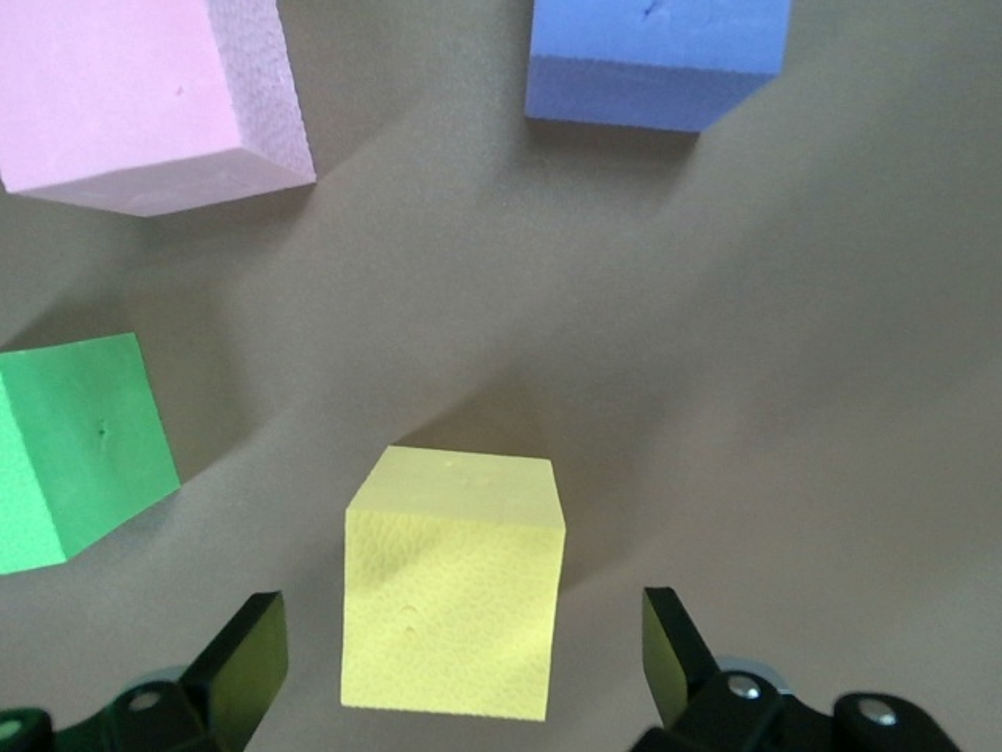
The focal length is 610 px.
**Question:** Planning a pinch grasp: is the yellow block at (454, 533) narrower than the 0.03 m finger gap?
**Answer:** No

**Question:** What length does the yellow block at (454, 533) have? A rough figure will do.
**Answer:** 0.08 m

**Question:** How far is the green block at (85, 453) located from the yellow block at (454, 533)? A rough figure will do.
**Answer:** 0.12 m

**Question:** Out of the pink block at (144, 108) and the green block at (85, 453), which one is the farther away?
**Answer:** The green block

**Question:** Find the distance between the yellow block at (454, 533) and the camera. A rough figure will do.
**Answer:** 0.16 m

